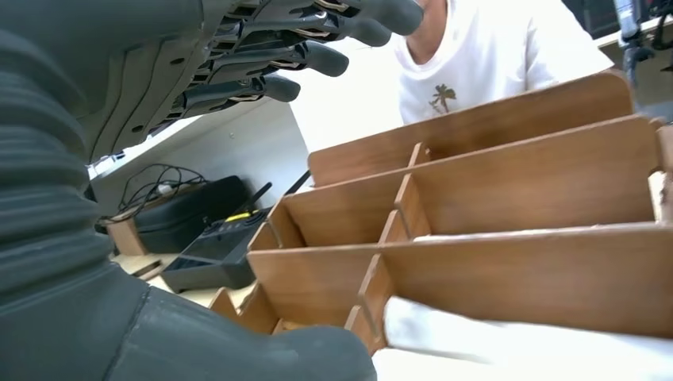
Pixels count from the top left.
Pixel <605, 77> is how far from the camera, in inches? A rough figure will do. 6 inches
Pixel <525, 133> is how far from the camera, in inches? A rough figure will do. 7 inches
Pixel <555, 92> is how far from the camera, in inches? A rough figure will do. 6 inches
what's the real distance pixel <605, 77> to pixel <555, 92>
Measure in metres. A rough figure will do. 0.02 metres
